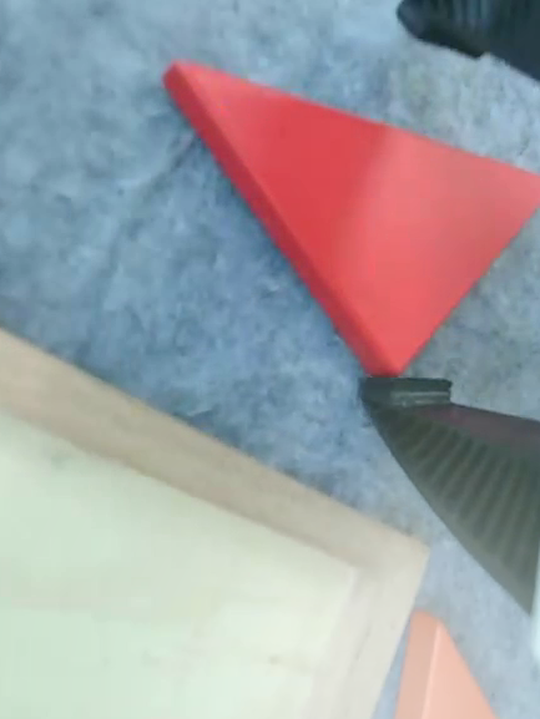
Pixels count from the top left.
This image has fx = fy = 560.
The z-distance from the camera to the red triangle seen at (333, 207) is 0.10 m.
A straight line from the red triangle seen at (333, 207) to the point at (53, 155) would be 0.05 m long.
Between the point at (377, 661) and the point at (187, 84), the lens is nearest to the point at (187, 84).
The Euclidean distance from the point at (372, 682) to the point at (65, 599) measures 0.06 m.
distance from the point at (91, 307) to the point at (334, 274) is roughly 0.04 m
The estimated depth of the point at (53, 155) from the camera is 0.09 m.
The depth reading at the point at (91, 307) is 0.09 m.
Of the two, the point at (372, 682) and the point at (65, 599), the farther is the point at (372, 682).
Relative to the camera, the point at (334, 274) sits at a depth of 0.10 m.
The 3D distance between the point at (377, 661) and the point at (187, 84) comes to 0.11 m.
